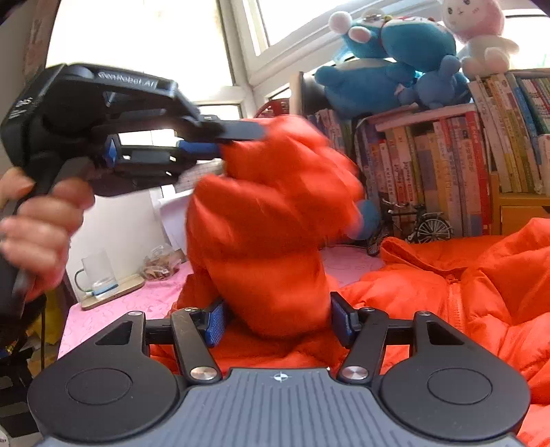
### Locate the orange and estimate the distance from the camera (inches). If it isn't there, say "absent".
absent

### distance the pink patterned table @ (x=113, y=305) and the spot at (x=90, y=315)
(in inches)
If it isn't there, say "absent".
2.3in

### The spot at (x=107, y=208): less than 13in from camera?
no

